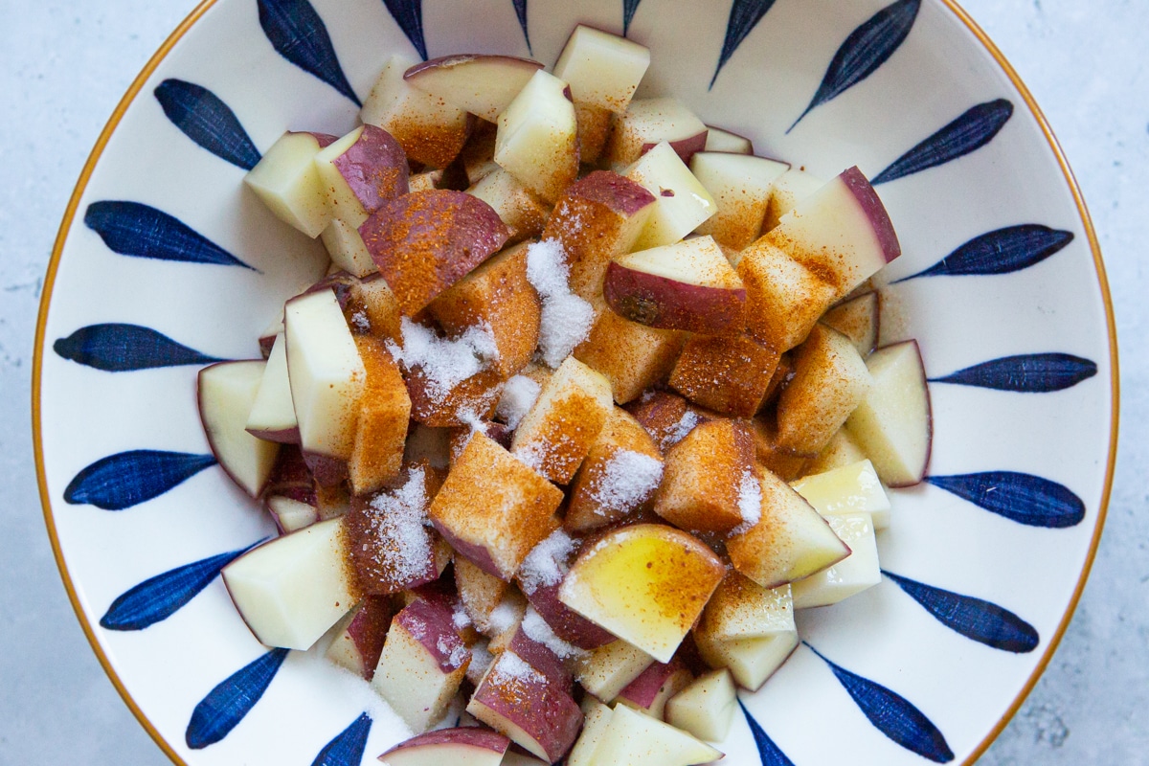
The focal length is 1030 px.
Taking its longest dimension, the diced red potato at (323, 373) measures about 0.03m.
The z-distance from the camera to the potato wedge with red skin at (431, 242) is 0.20m.
